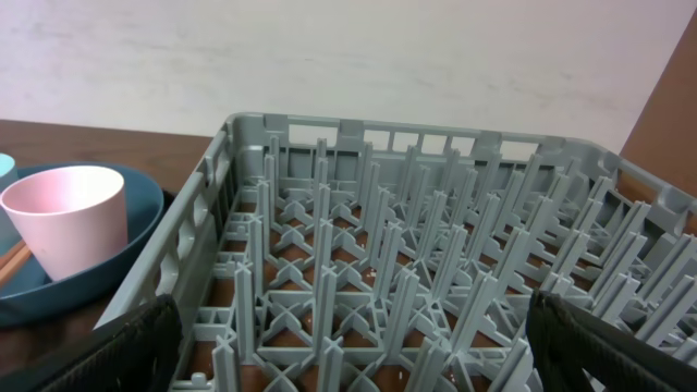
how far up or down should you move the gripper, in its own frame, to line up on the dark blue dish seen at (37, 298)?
Shift 9.6 cm down.

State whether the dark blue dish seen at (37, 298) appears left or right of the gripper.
My answer: left.

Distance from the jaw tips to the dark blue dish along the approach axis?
Something like 11.8 cm.

